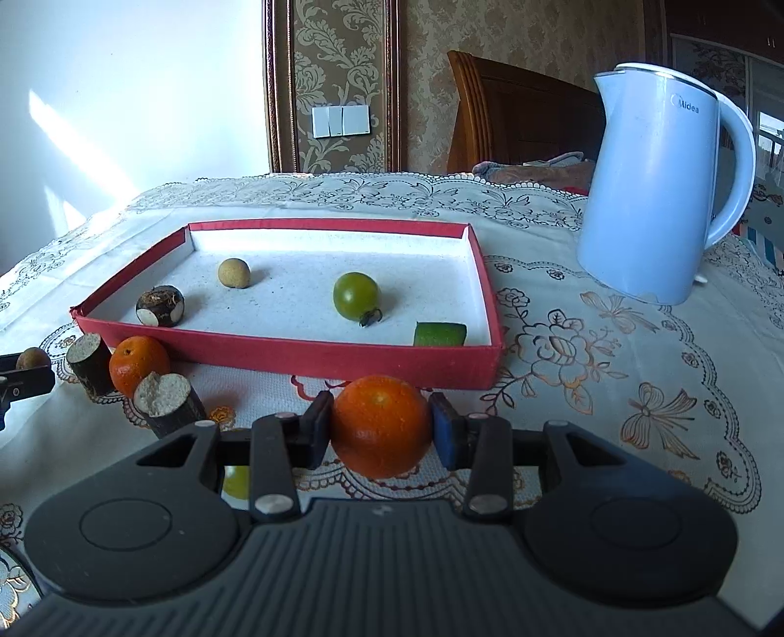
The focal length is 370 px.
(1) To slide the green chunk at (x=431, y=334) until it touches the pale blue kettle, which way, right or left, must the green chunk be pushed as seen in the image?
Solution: Right
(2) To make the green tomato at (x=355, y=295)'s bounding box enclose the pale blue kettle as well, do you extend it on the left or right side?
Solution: Right
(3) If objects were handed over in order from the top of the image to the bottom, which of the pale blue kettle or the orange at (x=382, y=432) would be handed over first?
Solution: The pale blue kettle
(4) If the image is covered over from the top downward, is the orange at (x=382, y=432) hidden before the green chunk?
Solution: No
